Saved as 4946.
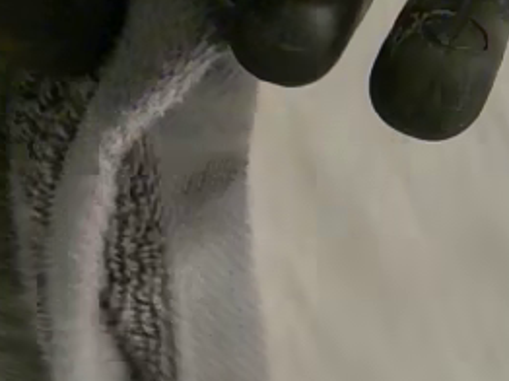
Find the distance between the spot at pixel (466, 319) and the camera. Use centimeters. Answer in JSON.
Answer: {"result_cm": 59.9}
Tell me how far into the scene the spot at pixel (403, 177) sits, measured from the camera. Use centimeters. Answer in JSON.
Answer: {"result_cm": 59.1}
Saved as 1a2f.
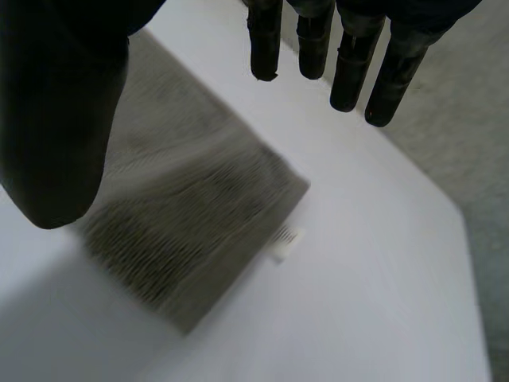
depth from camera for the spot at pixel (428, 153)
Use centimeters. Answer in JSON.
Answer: {"result_cm": 62.0}
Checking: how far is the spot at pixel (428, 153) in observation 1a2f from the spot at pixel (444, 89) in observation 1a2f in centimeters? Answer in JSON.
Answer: {"result_cm": 12.5}
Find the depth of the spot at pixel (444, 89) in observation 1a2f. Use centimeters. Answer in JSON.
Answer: {"result_cm": 56.3}
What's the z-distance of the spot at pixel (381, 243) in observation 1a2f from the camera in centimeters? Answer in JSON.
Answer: {"result_cm": 35.8}
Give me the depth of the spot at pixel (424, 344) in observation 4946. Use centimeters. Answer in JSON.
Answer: {"result_cm": 60.8}
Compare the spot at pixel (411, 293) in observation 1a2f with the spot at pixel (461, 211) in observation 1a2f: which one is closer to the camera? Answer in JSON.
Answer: {"result": "spot at pixel (411, 293) in observation 1a2f"}
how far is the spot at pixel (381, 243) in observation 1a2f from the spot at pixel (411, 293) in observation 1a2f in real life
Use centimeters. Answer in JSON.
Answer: {"result_cm": 6.0}
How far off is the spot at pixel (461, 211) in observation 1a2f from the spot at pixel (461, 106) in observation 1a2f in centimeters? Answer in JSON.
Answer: {"result_cm": 21.4}
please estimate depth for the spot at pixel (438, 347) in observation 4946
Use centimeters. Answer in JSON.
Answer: {"result_cm": 60.7}
